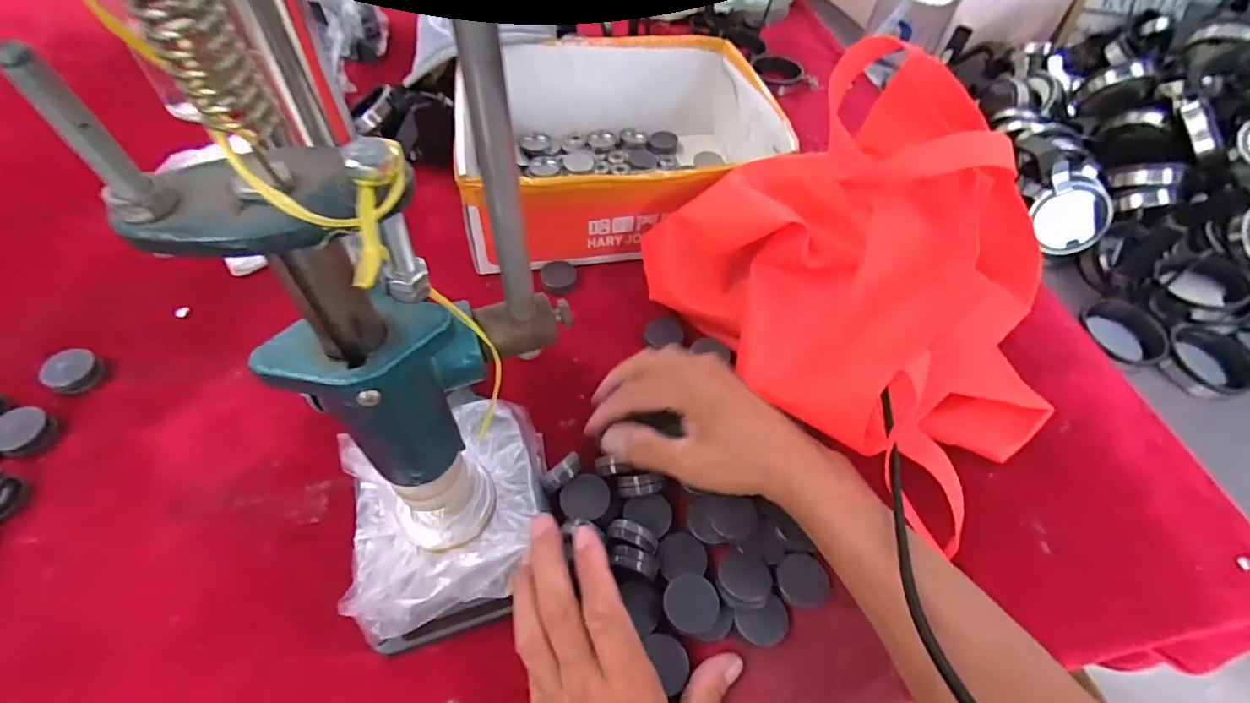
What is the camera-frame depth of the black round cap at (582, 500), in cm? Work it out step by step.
Edges: (558, 497), (612, 497)
Actual size parallel to the image plane ~ 3.7 cm
Size in pixels = 612 - 558 = 54 px
Focal length ~ 540 px
Distance = focal length * actual size / size in pixels = 540 * 3.7 / 54 = 37.0 cm
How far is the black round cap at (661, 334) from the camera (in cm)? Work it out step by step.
Edges: (643, 333), (685, 333)
Actual size parallel to the image plane ~ 3.7 cm
Size in pixels = 685 - 643 = 42 px
Distance = focal length * actual size / size in pixels = 540 * 3.7 / 42 = 47.6 cm
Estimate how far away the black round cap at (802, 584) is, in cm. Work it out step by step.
Edges: (775, 581), (830, 581)
Actual size parallel to the image plane ~ 3.6 cm
Size in pixels = 830 - 775 = 55 px
Distance = focal length * actual size / size in pixels = 540 * 3.6 / 55 = 35.3 cm
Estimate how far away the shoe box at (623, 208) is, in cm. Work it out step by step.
Edges: (454, 172), (798, 138)
Actual size parallel to the image plane ~ 35.3 cm
Size in pixels = sqrt((798 - 454)**2 + (172 - 138)**2) = 346 px
Distance = focal length * actual size / size in pixels = 540 * 35.3 / 346 = 55.1 cm
